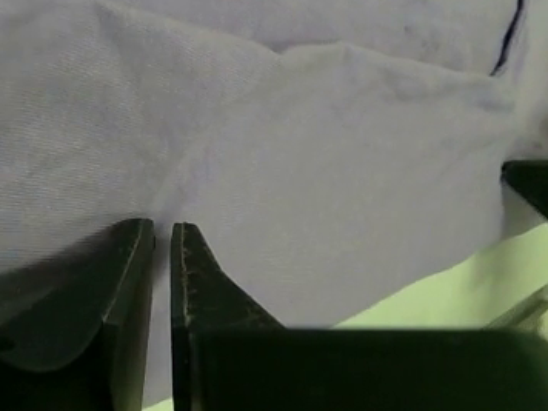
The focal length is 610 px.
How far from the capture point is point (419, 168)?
0.285 metres

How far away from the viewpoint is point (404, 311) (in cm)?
32.5

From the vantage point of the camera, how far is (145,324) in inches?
5.01

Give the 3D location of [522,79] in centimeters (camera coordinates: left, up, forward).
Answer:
(-13.8, 7.1, 35.8)

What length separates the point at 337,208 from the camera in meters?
0.234

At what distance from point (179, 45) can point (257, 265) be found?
0.279 feet

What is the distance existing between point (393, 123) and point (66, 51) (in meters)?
0.161

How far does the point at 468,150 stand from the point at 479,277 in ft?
0.427

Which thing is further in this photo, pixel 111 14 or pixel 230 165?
pixel 230 165

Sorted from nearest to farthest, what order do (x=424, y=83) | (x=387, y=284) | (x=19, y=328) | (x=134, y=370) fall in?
(x=19, y=328), (x=134, y=370), (x=424, y=83), (x=387, y=284)

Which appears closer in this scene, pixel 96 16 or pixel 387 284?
pixel 96 16

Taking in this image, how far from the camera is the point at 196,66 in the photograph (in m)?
0.147

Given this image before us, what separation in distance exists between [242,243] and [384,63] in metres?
0.089

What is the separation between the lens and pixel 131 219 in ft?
0.459

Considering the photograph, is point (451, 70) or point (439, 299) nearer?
point (451, 70)

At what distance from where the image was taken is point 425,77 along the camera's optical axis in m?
0.260

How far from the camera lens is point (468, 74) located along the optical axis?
29.8cm

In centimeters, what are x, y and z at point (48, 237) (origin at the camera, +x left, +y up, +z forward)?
(4.8, -0.7, 12.6)

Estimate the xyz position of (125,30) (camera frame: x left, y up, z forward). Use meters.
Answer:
(0.032, 0.038, 0.127)

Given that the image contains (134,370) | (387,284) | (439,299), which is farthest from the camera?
(439,299)

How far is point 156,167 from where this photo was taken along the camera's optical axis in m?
0.148

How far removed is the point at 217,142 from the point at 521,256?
0.401 metres

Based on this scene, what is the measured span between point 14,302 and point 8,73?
0.049 m
